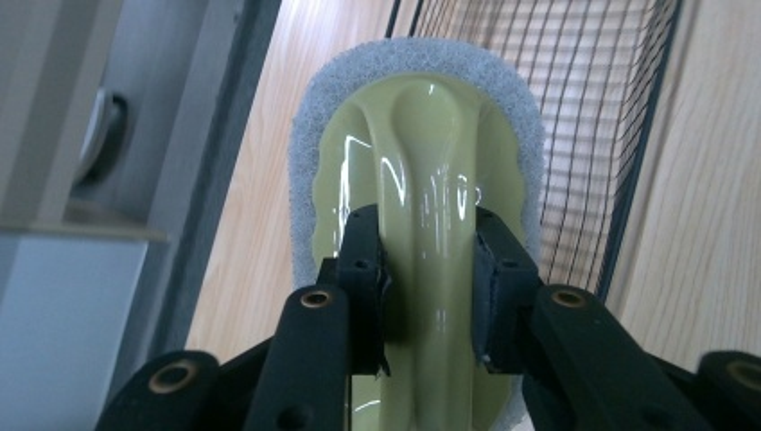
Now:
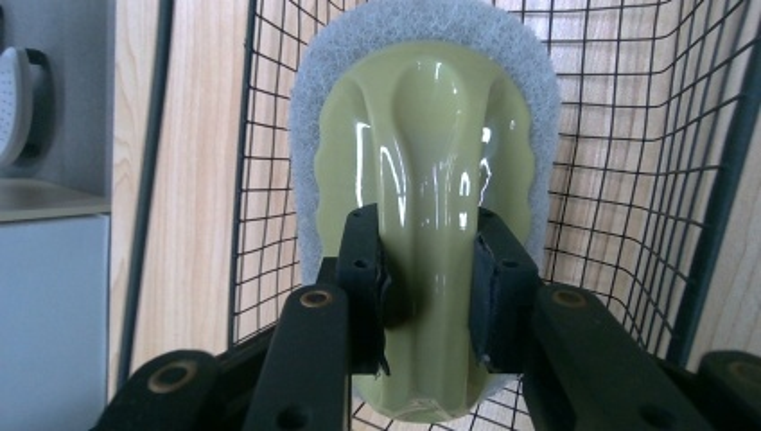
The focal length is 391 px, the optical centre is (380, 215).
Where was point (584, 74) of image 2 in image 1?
[570, 171]
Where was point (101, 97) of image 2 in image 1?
[165, 139]
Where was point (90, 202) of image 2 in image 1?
[133, 226]
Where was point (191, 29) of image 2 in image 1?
hidden
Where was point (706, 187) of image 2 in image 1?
[639, 246]
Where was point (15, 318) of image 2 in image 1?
[46, 324]
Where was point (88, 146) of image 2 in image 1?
[143, 178]
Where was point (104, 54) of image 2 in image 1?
[178, 105]
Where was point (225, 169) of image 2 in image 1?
hidden
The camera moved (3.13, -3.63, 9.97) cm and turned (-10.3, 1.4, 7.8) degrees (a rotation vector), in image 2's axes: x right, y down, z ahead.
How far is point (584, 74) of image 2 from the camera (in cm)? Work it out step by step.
Same point in image 1: (570, 171)
Lens distortion: small
Corrected for the turn = (570, 171) rotated by (10.3, -1.4, -7.8) degrees = (553, 73)
Disparity in x = 553 - 584 = -31 px
Pixels from centre = 553 - 380 = 173 px
Depth = (focal length * move right - pixels from centre * move ahead) / disparity = (391 * 3.13 - 173 * 9.97) / (-31) = (1223.83 - 1724.81) / (-31) = -500.98 / (-31) = 16.2 cm
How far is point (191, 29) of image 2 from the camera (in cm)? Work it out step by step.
Same point in image 1: hidden, so can't triangulate
Estimated depth ~ 26.3 cm
